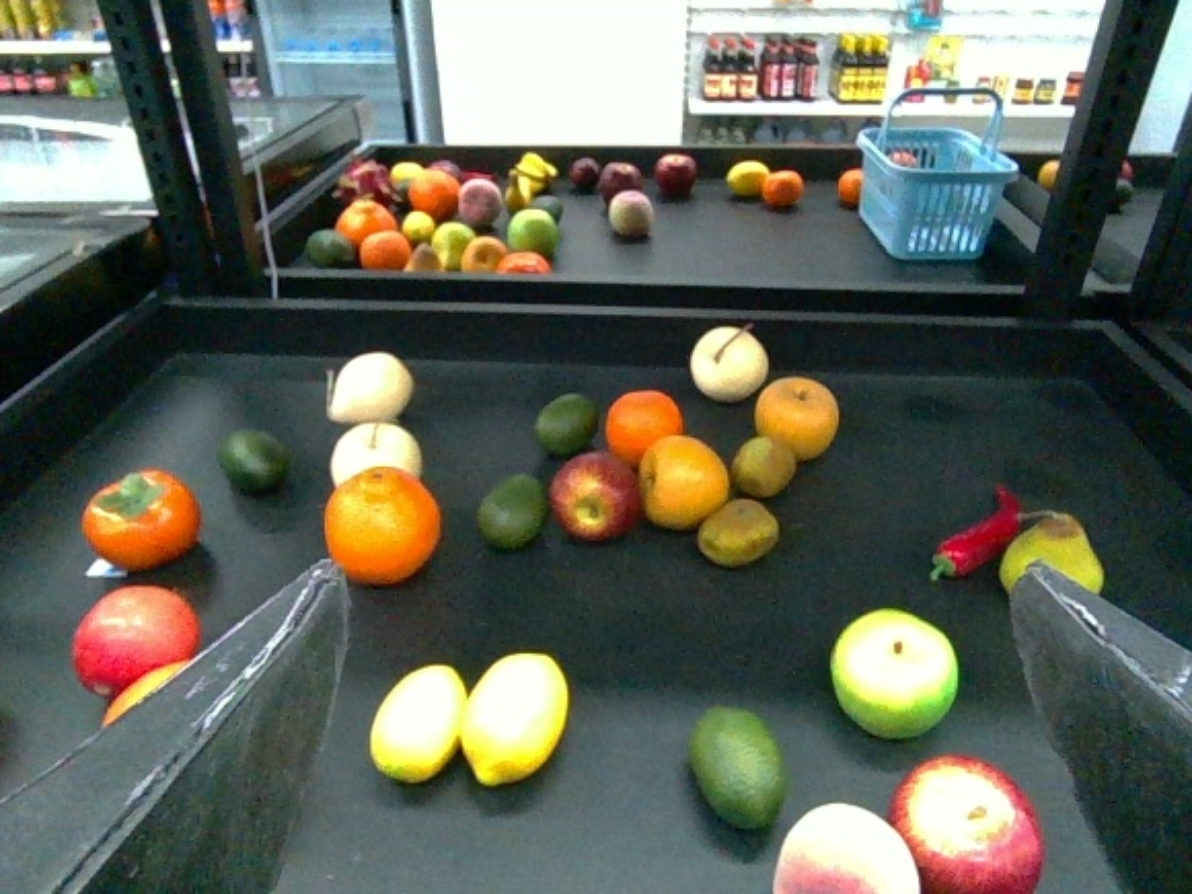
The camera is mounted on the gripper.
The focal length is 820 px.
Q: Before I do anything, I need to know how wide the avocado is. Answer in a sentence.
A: The real-world width of the avocado is close to 5.6 cm.
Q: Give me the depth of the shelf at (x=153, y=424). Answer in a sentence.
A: From where the picture was taken, the shelf is about 90.1 cm away.
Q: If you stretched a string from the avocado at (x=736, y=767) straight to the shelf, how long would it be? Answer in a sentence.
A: The 3D distance between the avocado and the shelf comes to 73.7 cm.
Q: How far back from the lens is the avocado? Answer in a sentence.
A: The avocado appears at a camera distance of 49.5 cm.
